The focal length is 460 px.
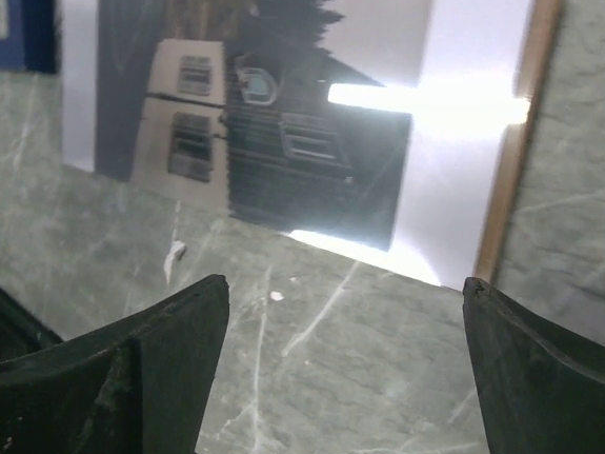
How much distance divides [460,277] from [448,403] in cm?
5.8

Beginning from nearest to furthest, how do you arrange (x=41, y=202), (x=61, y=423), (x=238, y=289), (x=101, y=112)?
(x=61, y=423) < (x=238, y=289) < (x=101, y=112) < (x=41, y=202)

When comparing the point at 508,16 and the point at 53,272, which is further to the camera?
the point at 53,272

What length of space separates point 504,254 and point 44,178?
34.7cm

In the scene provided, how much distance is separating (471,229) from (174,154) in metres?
0.180

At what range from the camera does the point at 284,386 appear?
252mm

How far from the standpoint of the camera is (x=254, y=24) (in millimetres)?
230

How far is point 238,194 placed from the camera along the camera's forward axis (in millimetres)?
253

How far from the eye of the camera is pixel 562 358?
0.075 meters

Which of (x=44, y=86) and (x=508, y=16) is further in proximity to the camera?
(x=44, y=86)

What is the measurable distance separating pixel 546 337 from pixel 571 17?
0.395ft

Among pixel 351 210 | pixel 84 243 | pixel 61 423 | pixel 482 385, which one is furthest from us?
pixel 84 243

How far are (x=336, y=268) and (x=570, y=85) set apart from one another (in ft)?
0.414

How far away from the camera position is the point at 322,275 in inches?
8.89

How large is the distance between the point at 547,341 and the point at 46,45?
37.0cm

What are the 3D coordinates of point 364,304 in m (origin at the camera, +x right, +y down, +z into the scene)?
(0.030, 0.037, 0.213)

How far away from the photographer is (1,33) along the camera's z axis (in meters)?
0.385

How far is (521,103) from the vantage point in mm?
159

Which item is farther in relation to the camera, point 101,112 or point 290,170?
point 101,112

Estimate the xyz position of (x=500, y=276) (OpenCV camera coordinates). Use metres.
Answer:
(0.078, 0.020, 0.172)

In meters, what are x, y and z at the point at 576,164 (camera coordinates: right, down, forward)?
(0.097, -0.022, 0.151)

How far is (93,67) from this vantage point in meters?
0.313

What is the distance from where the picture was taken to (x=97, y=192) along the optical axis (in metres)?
0.336
